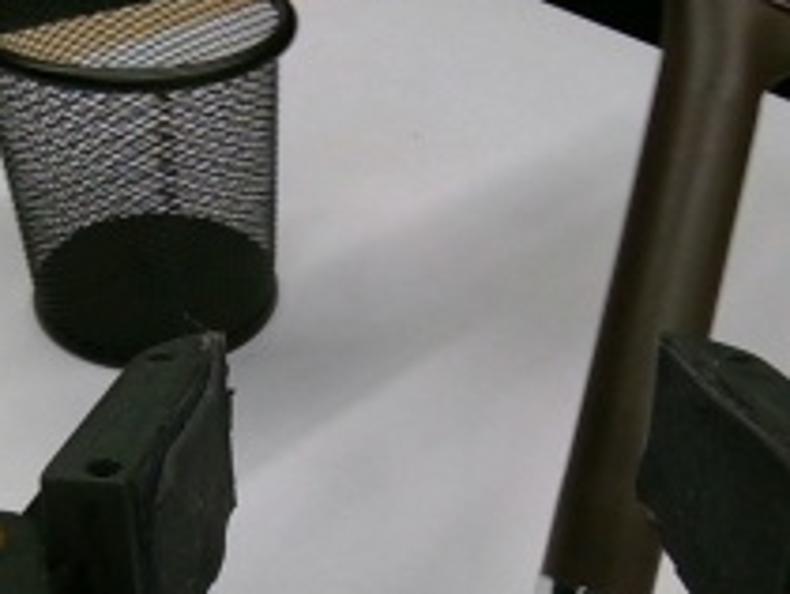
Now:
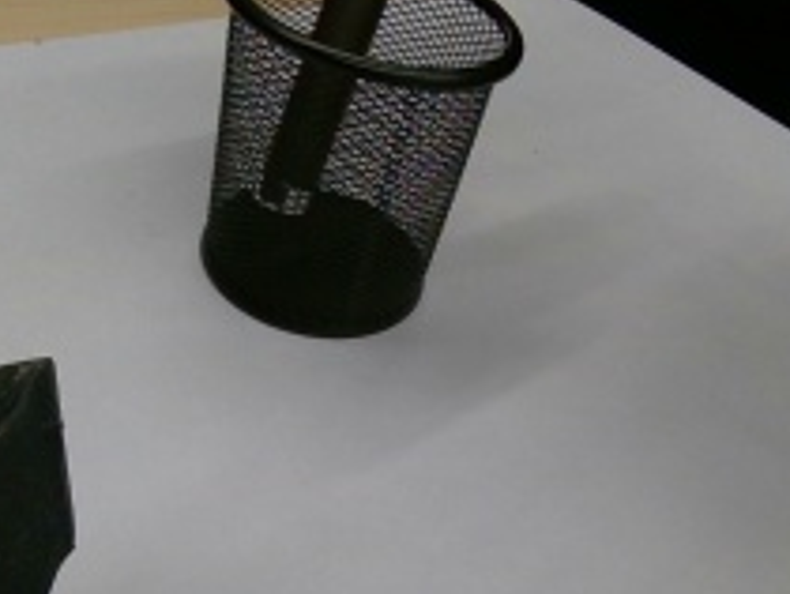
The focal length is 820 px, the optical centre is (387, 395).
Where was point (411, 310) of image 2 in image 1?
[270, 315]
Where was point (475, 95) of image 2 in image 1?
[253, 81]
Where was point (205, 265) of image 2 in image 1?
[36, 313]
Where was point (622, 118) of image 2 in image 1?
[515, 84]
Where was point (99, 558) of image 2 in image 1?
out of view
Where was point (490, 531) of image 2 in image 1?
[354, 546]
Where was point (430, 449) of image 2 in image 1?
[288, 466]
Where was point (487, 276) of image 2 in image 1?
[359, 271]
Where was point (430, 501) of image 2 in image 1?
[286, 524]
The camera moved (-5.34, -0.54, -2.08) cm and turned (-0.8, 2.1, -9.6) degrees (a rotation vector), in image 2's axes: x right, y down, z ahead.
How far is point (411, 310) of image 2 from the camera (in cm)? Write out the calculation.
Match in image 1: (270, 315)
Lens distortion: small
Corrected for the turn = (270, 315) rotated by (0.8, -2.1, 9.6) degrees = (255, 282)
Parallax in x = 255 - 411 = -156 px
Pixels from centre = 255 - 387 = -132 px
Depth = (focal length · move right - pixels from centre · move ahead) / parallax = (820 · (-5.34) - (-132) · (-2.08)) / (-156) = (-4378.8 - 274.56) / (-156) = -4653.36 / (-156) = 29.8 cm
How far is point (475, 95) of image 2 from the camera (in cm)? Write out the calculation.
Match in image 1: (253, 81)
Lens distortion: small
Corrected for the turn = (253, 81) rotated by (0.8, -2.1, 9.6) degrees = (277, 45)
Parallax in x = 277 - 475 = -198 px
Pixels from centre = 277 - 387 = -110 px
Depth = (focal length · move right - pixels from centre · move ahead) / parallax = (820 · (-5.34) - (-110) · (-2.08)) / (-198) = (-4378.8 - 228.8) / (-198) = -4607.6 / (-198) = 23.3 cm
